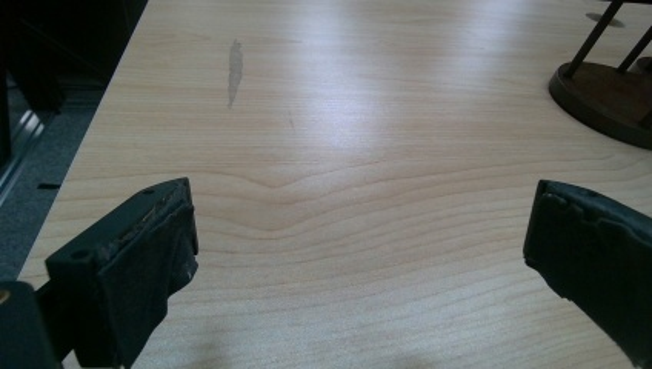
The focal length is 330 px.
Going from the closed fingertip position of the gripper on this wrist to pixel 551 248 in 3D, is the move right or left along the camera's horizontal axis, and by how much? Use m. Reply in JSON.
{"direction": "right", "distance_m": 0.044}

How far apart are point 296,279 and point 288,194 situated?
44mm

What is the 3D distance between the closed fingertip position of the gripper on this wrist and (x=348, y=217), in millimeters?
41

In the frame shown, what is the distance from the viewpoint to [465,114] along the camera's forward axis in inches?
9.01

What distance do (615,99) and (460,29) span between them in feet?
0.514

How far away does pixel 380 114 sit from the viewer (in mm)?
216

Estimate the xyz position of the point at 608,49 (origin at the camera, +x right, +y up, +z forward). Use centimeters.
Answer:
(30.4, 14.6, 35.8)

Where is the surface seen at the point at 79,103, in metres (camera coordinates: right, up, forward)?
(-0.857, 0.282, 1.148)

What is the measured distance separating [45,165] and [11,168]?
0.075 metres

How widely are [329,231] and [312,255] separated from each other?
0.015 metres

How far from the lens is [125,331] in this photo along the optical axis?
6.1 centimetres

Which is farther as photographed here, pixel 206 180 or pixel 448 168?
pixel 448 168

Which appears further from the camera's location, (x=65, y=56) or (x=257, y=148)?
(x=65, y=56)

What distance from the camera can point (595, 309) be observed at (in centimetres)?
7.1

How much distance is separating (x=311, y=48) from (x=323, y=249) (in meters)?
0.188

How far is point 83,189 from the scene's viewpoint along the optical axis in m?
0.146

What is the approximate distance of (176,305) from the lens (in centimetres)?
11.6

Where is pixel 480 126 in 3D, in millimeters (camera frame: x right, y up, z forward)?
(102, 38, 220)

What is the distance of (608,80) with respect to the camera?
267 mm

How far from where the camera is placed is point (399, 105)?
226 millimetres

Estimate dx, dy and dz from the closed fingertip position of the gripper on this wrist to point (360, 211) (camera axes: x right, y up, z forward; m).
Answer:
(0.007, -0.005, 0.044)

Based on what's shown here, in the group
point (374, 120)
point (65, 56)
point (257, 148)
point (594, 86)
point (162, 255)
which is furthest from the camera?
point (65, 56)

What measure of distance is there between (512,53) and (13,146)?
1.259 metres

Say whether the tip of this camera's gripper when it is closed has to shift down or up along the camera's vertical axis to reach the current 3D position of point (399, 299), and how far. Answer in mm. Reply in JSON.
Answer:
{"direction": "down", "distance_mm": 37}

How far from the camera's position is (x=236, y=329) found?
0.372 feet

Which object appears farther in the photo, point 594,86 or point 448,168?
point 594,86

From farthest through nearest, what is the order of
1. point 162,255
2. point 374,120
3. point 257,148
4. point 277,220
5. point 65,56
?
point 65,56 → point 374,120 → point 257,148 → point 277,220 → point 162,255
